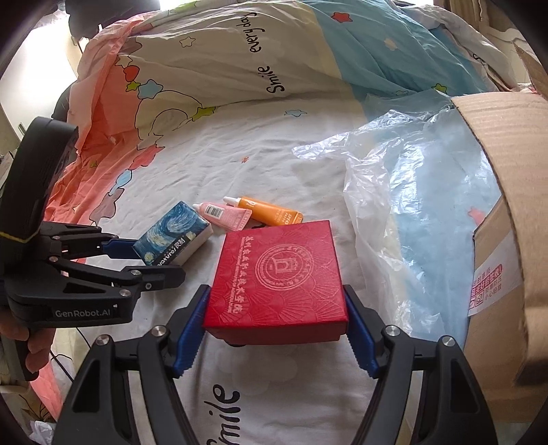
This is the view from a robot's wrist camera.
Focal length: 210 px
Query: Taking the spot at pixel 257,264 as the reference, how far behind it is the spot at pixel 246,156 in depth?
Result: 0.133m.
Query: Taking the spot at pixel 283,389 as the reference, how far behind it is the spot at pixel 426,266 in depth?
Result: 0.025m.
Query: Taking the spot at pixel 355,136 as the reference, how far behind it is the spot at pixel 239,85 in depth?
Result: 0.095m.
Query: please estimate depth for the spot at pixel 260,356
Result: 0.124m.
